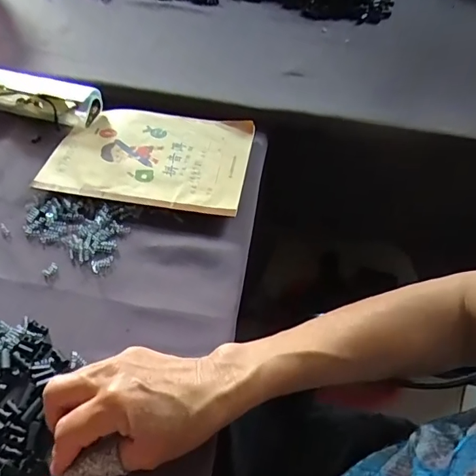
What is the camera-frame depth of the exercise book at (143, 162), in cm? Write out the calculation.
Edge pixels: (58, 144), (246, 170)
Physical size across the line of sight ≈ 20.4 cm
Apparent size = √((246 - 58)² + (170 - 144)²) = 190 px
Focal length ≈ 450 px
Distance = focal length · physical size / apparent size = 450 · 20.4 / 190 = 48.3 cm
